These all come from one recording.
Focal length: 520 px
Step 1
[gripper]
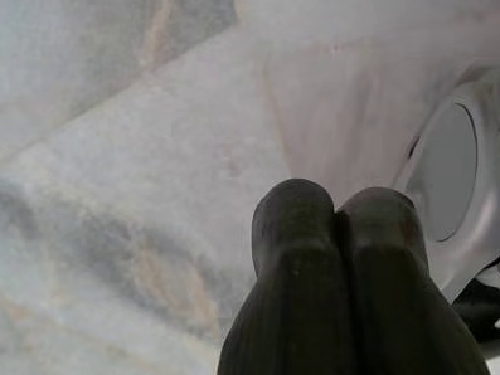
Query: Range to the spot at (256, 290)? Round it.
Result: 7 cm
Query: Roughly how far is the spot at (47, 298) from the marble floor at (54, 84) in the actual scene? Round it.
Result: 21 cm
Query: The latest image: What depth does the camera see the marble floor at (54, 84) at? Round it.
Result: 54 cm
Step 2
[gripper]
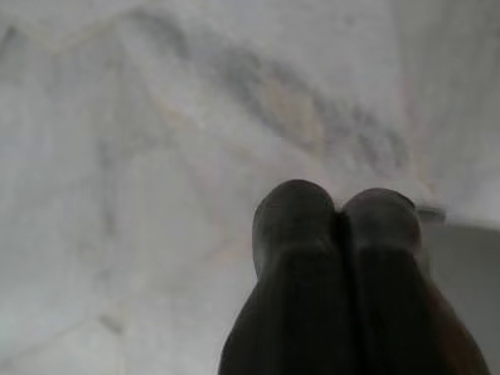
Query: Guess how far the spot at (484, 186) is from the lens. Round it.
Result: 61 cm
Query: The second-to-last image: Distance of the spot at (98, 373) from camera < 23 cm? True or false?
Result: false
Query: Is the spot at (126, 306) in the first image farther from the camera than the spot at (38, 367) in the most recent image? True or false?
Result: false
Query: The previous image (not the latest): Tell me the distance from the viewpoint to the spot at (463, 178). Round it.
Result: 25 cm
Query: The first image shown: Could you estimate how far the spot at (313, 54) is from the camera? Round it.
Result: 52 cm
